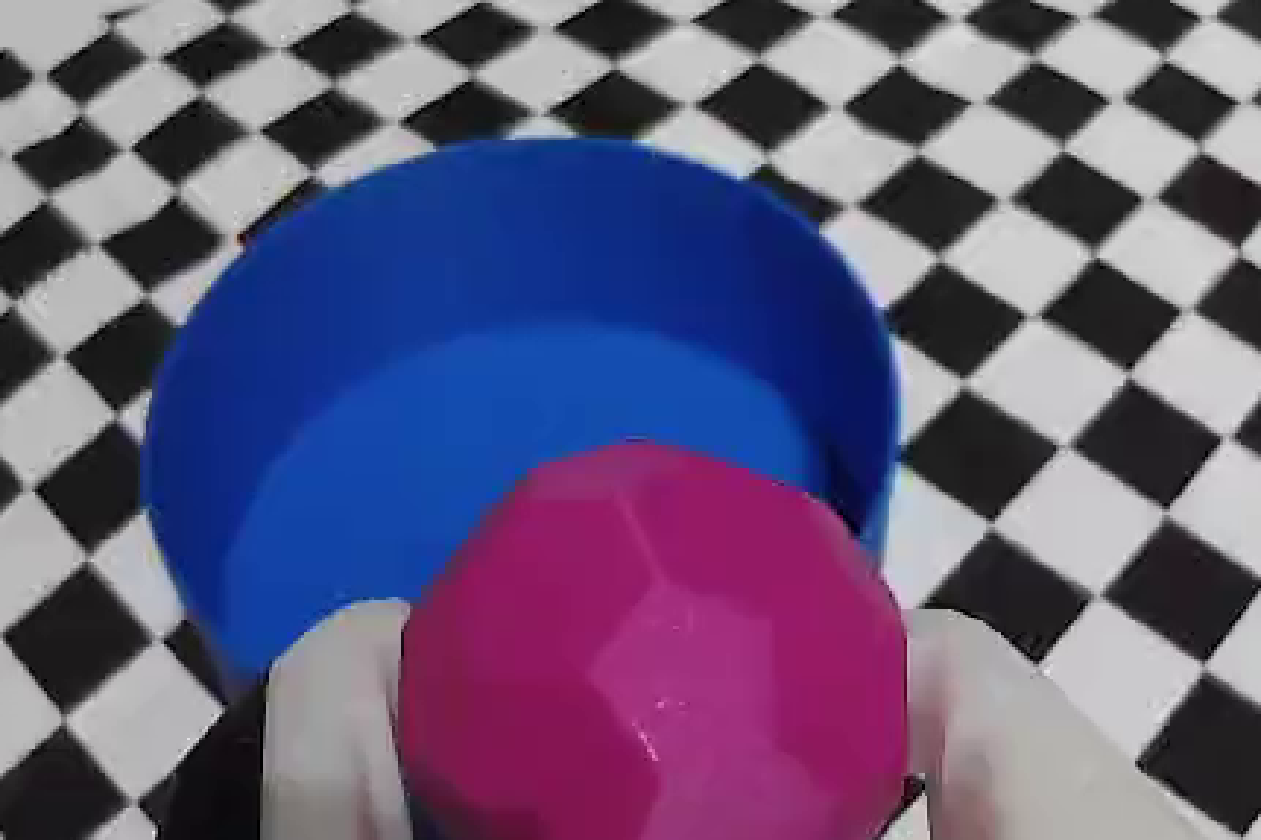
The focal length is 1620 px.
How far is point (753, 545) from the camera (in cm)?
11.4
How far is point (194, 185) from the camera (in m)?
0.294
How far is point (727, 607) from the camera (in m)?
0.108
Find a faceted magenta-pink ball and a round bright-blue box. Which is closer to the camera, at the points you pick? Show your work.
Faceted magenta-pink ball: pixel (653, 674), depth ≈ 10.5 cm
Round bright-blue box: pixel (487, 311), depth ≈ 26.2 cm
Comparison: 10.5 < 26.2
Answer: faceted magenta-pink ball
